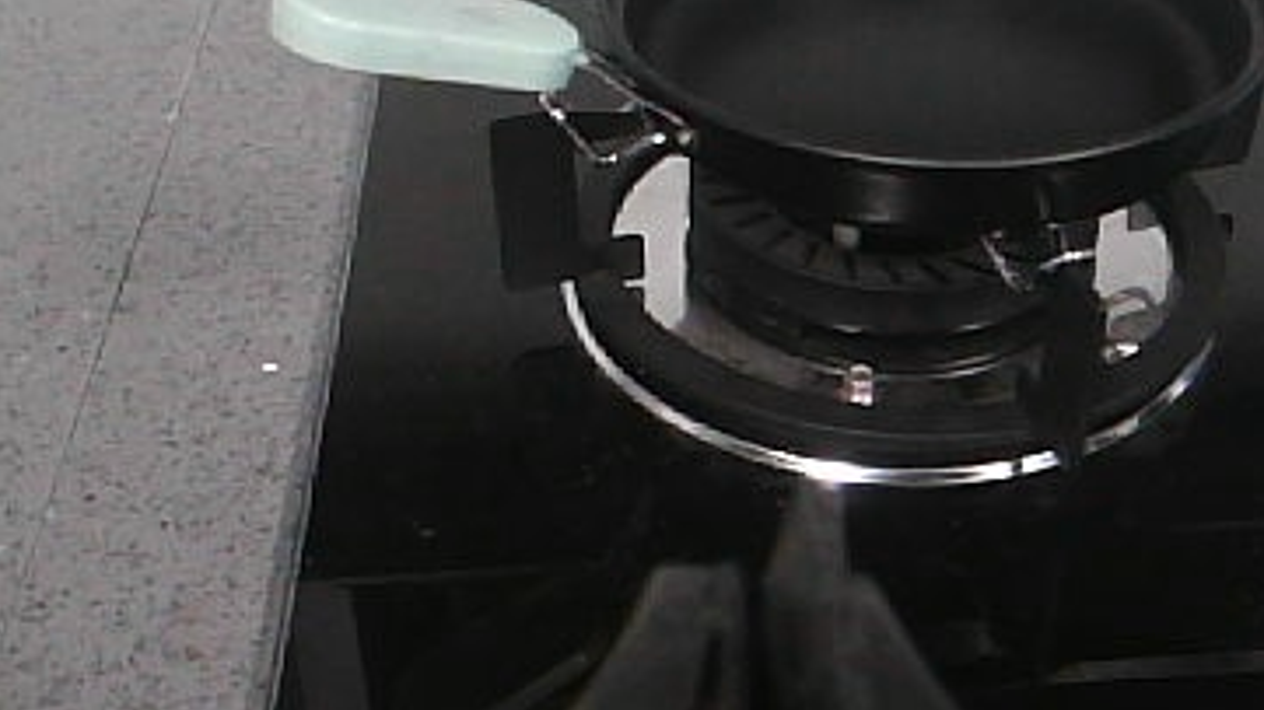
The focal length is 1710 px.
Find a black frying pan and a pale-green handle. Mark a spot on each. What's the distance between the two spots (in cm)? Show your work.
Black frying pan: pixel (943, 47), depth ≈ 46.2 cm
Pale-green handle: pixel (400, 29), depth ≈ 34.4 cm
Difference across the image ≈ 12.1 cm
Depth difference = 46.2 - 34.4 = 11.8 cm
Straight-line distance = √(difference across the image² + depth difference²) = √(12.1² + 11.8²) = 16.9 cm
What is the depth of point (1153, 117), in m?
0.426
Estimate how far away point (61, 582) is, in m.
0.381
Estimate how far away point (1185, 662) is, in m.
0.364
